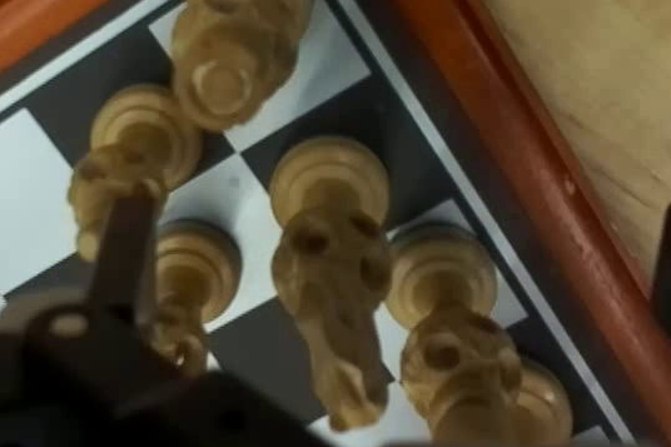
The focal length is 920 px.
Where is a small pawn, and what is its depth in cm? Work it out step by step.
Pixel: (486, 396)
Opposite edges: (403, 385), (503, 328)
Span in pixels = √((503 - 403)² + (385 - 328)²) = 115 px
True span ≈ 2.4 cm
Depth = focal length × true span / span in pixels = 920 × 2.4 / 115 = 19.2 cm
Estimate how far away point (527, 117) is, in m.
0.232
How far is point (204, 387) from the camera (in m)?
0.094
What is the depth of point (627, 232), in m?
0.254
